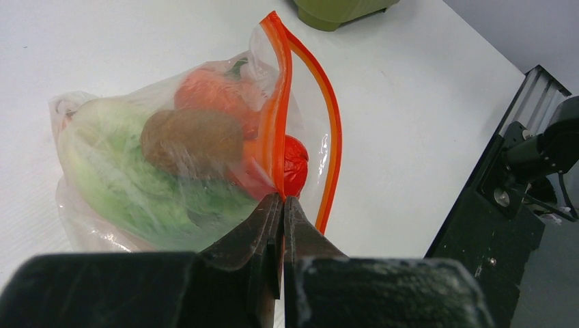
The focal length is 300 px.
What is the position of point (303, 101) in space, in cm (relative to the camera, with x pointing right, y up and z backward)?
(1.4, 9.2, -41.5)

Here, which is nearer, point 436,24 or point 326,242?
point 326,242

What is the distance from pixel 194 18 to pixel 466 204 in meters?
0.476

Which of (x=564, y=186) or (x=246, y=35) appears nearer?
(x=246, y=35)

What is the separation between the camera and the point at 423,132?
46.6 centimetres

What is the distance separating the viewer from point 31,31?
33.8cm

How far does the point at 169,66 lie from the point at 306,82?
0.184 metres

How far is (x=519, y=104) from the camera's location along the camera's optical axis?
56.0 cm

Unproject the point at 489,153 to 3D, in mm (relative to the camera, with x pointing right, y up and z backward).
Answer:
(325, 24, -488)

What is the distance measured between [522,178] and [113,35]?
0.629 m

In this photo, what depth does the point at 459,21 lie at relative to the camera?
2.028 feet

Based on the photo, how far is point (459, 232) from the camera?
16.18 inches

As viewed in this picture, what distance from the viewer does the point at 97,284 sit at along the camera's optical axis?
0.032 meters

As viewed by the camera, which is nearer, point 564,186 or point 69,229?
point 69,229

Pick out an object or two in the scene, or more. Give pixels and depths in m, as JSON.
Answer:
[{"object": "table", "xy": [410, 89], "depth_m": 0.492}]

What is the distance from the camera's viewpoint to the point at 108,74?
1.140 ft

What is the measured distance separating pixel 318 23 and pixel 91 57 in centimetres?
31.9

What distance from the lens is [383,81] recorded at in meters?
0.481
